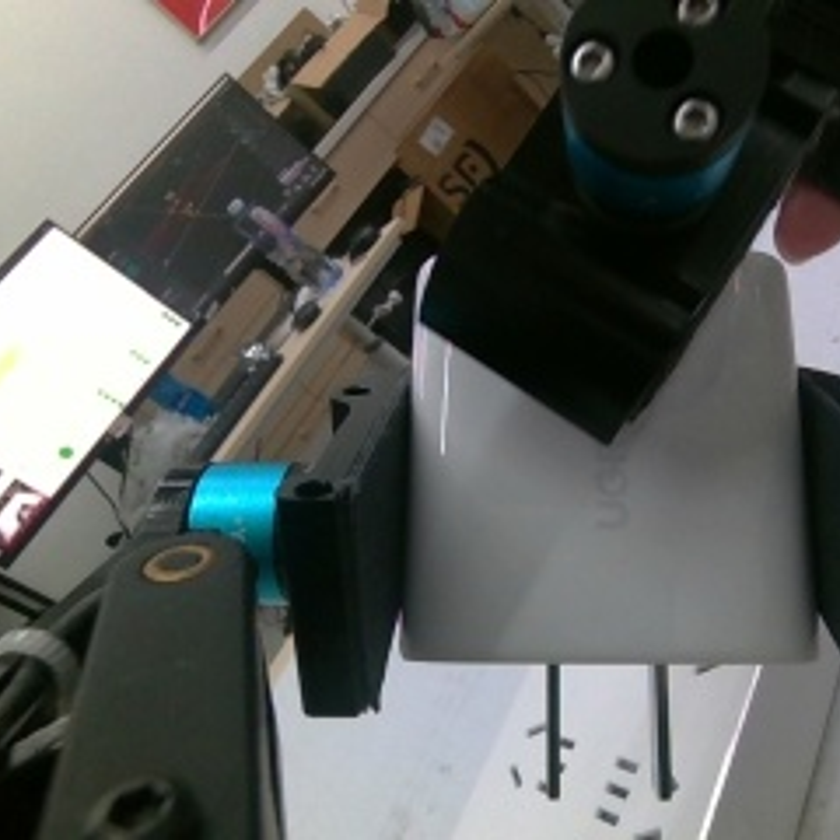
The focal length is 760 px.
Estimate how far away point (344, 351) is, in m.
2.39
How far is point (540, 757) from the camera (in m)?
0.21
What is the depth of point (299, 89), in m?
2.73
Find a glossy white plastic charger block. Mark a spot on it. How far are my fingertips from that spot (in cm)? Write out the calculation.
Where the fingertips would meet: at (602, 462), depth: about 11.2 cm
Glossy white plastic charger block: at (600, 551), depth: about 7.8 cm
Ahead = object depth - fingertip depth = 7.8 - 11.2 = -3.4 cm
Right of the fingertips: about -0.3 cm
Down from the fingertips: about 0.7 cm
Total distance = sqrt(ahead^2 + right^2 + down^2) = sqrt((-3.4)^2 + (-0.3)^2 + 0.7^2) = 3.5 cm
